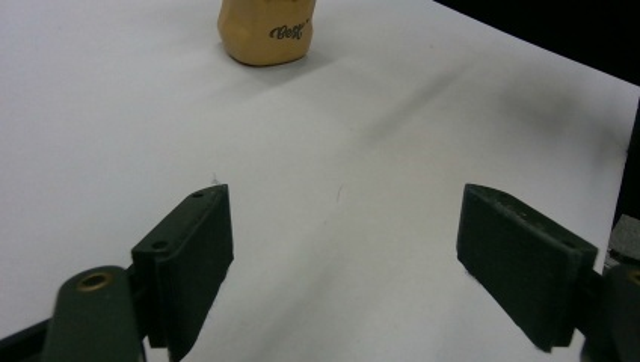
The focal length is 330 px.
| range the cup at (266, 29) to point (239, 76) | 4.4 cm. |
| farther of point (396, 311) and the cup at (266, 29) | The cup at (266, 29). |
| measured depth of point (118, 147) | 20.3 cm. |
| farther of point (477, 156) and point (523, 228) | Point (477, 156). |
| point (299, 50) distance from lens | 29.9 cm. |
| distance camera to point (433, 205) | 21.9 cm. |
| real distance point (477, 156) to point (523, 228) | 20.6 cm. |
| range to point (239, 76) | 27.8 cm. |
